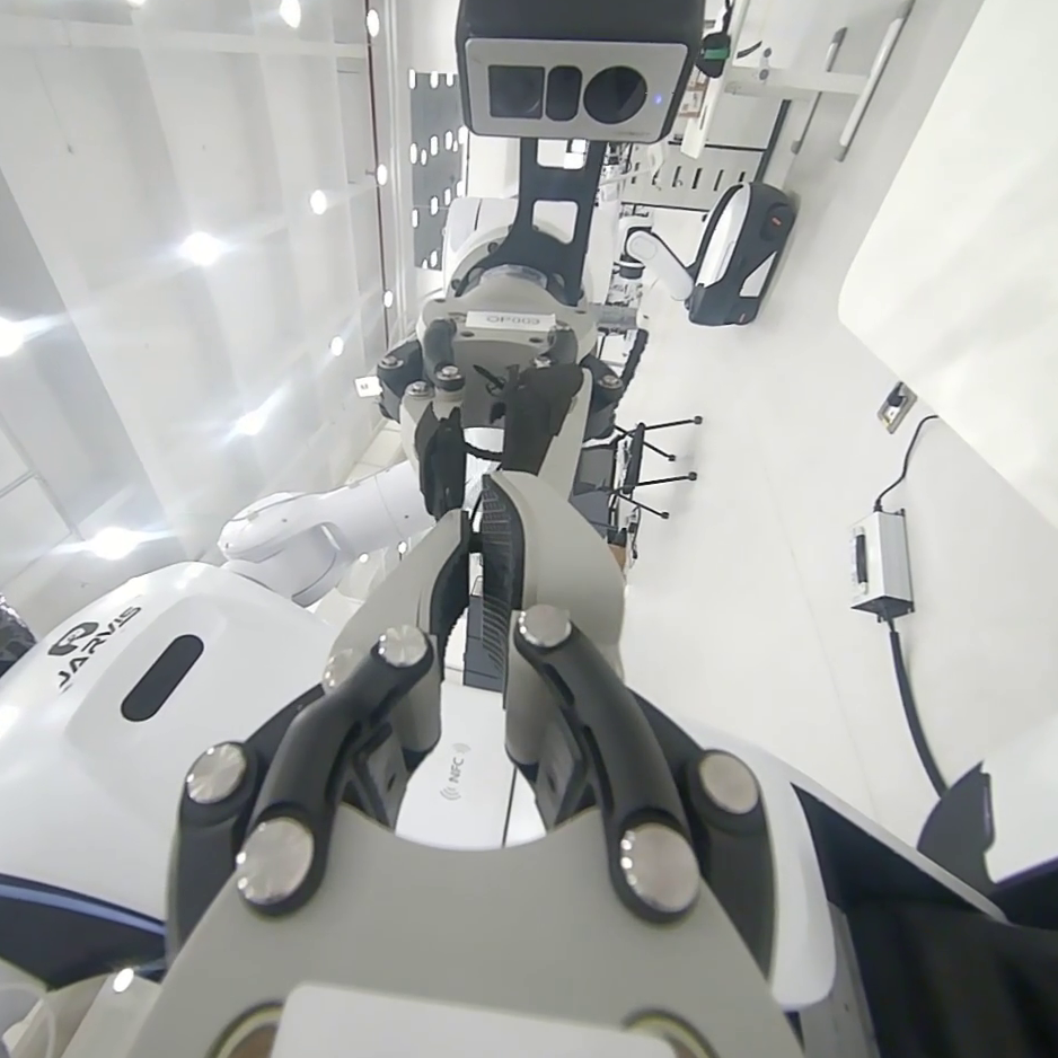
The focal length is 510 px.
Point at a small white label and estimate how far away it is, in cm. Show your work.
Position in the image: (526, 323)
Opposite edges: (466, 319), (555, 324)
Apparent size = √((555 - 466)² + (324 - 319)²) = 89 px
Physical size ≈ 3.5 cm
Distance from the camera = focal length · physical size / apparent size = 510 · 3.5 / 89 = 20.1 cm
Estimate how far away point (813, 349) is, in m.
2.03
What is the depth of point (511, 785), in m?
0.36
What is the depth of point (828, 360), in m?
1.90
